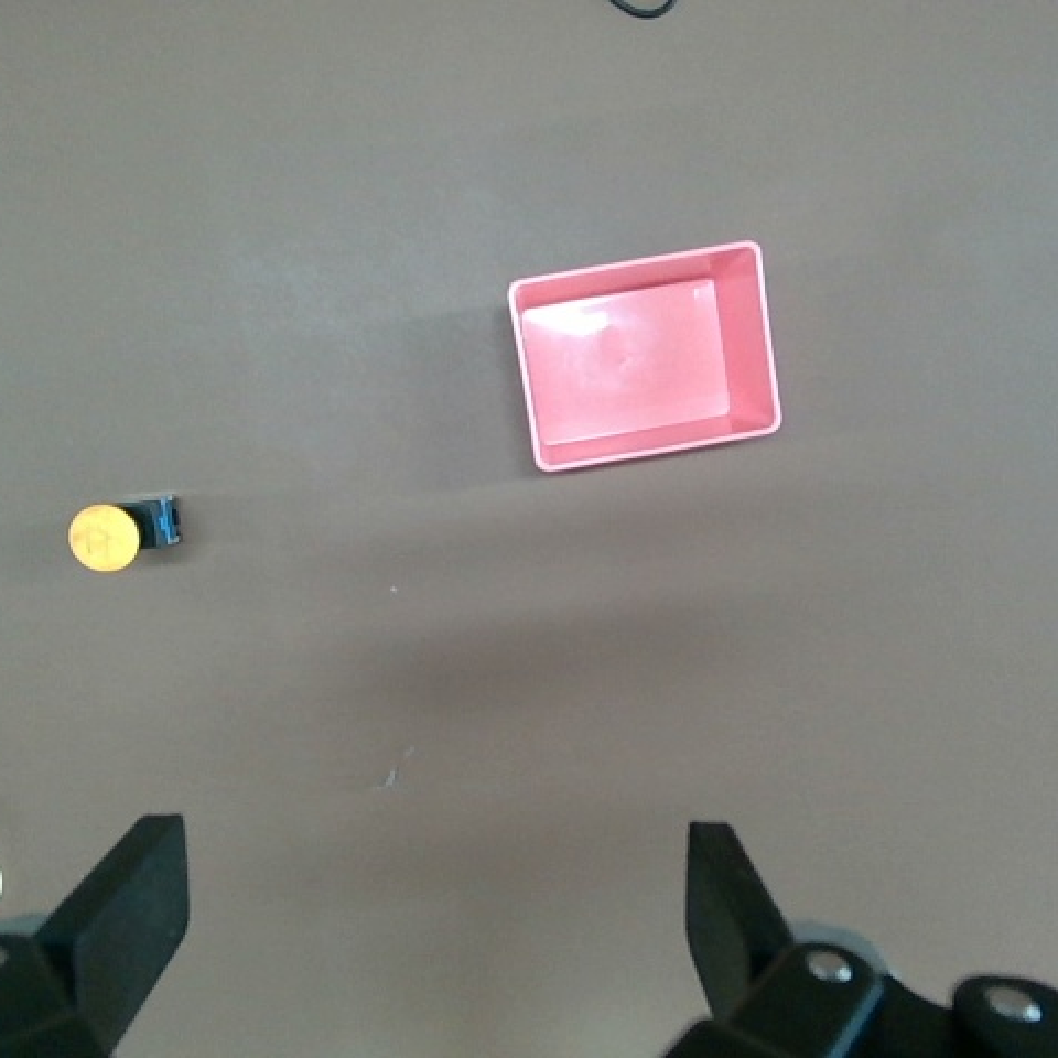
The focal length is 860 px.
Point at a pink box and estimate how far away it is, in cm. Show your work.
Pixel: (644, 353)
Edge pixels: (523, 377), (769, 336)
Apparent span = √((769 - 523)² + (377 - 336)²) = 249 px
True span ≈ 15.3 cm
Depth = focal length × true span / apparent span = 860 × 15.3 / 249 = 52.8 cm
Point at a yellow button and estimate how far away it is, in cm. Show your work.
Pixel: (102, 530)
Edge pixels: (79, 513), (129, 563)
Apparent span = √((129 - 79)² + (563 - 513)²) = 71 px
True span ≈ 3.9 cm
Depth = focal length × true span / apparent span = 860 × 3.9 / 71 = 47.2 cm
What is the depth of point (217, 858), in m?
0.601
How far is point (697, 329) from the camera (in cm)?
54.8
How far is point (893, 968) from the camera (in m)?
0.631
